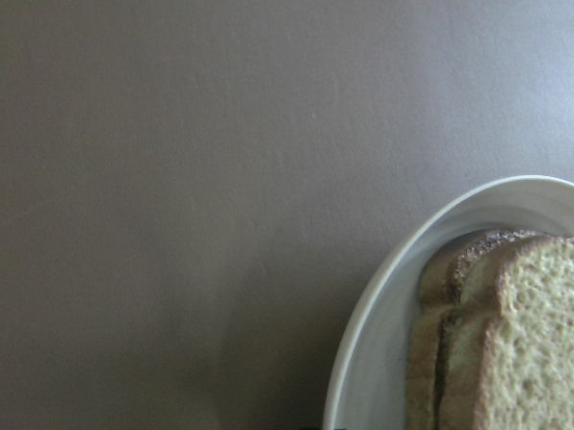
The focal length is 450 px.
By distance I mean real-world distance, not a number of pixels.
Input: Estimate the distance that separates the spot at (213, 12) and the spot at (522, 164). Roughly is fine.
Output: 0.21 metres or so.
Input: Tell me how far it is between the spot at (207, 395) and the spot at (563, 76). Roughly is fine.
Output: It comes to 0.31 metres.
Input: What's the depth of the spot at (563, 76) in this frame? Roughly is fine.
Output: Maybe 0.31 metres.
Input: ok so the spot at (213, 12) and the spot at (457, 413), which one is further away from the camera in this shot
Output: It would be the spot at (213, 12).
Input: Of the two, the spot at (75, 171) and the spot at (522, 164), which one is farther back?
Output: The spot at (522, 164) is farther.
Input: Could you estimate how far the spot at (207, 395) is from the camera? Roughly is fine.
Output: Roughly 0.19 metres from the viewpoint.
